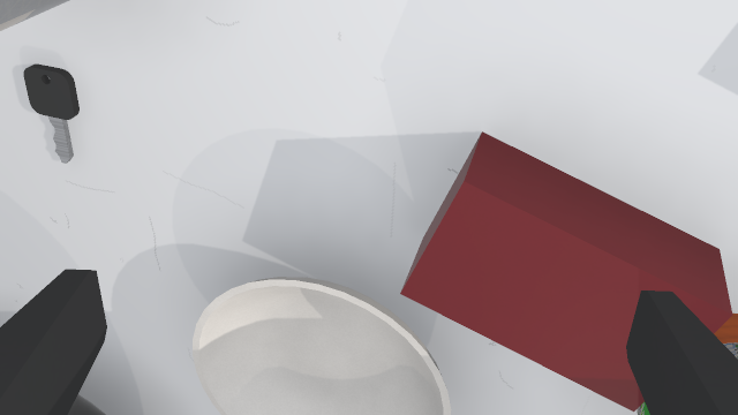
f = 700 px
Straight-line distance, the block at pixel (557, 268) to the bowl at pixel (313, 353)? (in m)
0.131

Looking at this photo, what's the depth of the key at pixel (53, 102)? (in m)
0.273

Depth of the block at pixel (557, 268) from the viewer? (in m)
0.210

